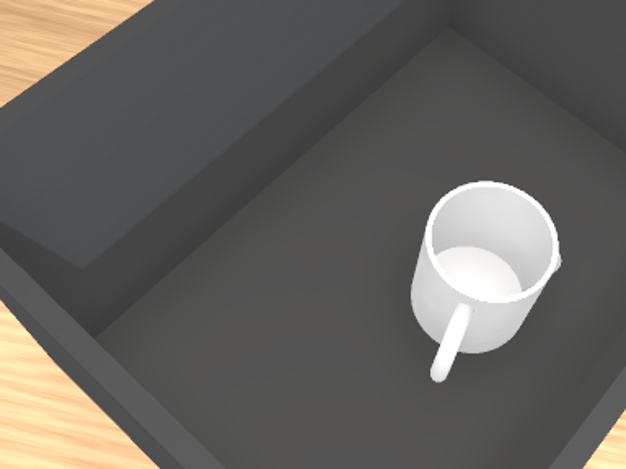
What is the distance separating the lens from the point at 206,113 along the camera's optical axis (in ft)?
1.511

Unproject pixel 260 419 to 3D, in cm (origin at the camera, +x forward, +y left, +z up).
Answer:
(51.7, 3.1, -10.9)

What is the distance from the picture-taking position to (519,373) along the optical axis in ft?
1.728

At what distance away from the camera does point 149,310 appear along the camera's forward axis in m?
0.548

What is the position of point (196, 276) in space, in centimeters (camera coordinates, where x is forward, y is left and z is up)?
(55.8, 7.4, -2.6)

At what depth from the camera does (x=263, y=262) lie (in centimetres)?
56.2

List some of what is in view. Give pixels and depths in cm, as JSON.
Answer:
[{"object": "mug", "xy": [486, 261], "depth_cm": 55.6}]

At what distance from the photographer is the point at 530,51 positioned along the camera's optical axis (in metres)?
0.598

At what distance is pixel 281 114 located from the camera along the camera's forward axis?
1.739ft

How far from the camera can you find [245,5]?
420mm

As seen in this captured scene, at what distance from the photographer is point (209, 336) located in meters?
0.540
